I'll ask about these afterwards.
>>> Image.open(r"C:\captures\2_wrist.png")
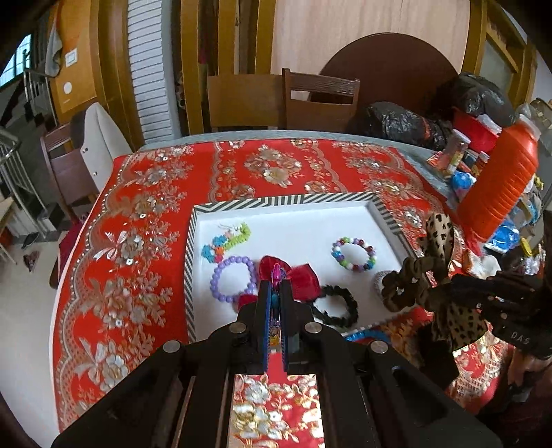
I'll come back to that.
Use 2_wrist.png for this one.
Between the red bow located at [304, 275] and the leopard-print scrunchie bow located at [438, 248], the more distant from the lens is the red bow.
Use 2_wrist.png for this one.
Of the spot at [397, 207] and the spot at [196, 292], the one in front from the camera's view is the spot at [196, 292].
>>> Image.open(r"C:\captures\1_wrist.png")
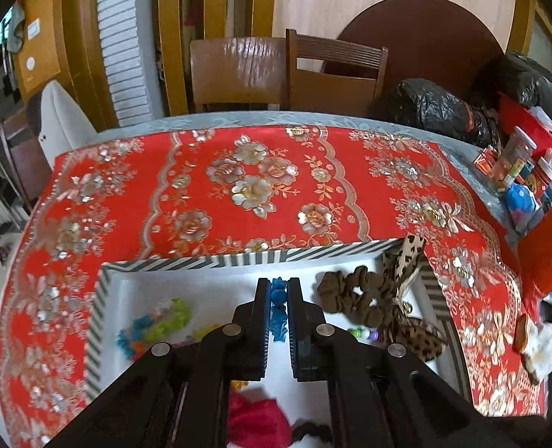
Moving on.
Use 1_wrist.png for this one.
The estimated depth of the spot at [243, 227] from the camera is 26.1 cm.
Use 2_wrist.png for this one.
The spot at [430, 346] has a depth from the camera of 20.0 cm.
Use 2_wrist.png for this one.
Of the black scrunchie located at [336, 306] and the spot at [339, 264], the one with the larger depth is the spot at [339, 264].
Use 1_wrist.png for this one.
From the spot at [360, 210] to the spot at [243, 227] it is 15.1 cm.
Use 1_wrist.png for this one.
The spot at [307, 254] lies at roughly 20.8 cm from the camera.
